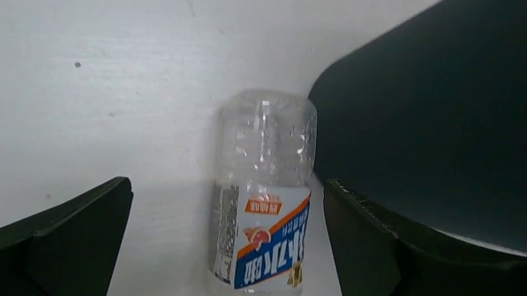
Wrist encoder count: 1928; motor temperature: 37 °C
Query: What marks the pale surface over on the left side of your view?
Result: A few small dark specks
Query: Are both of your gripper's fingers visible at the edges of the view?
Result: Yes, both are.
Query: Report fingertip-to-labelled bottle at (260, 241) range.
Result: Estimated at 10.2 cm.
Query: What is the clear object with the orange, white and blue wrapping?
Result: It is a plastic bottle with a printed label.
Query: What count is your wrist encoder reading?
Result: My wrist encoder is reading a count of 1928.
